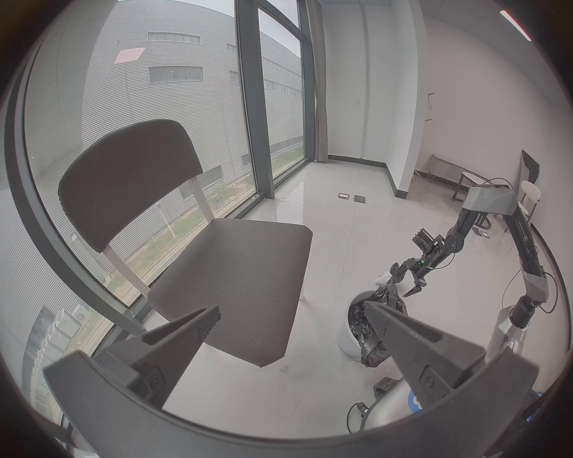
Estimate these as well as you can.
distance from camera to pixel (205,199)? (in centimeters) 52.1
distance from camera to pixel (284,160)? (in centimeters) 192.3
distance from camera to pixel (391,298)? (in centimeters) 43.9
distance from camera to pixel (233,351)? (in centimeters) 22.0
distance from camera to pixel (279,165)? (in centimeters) 182.0
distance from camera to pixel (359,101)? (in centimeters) 189.9
